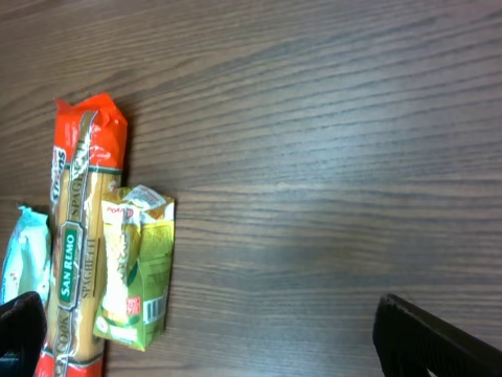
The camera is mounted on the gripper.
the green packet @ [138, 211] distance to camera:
0.283 metres
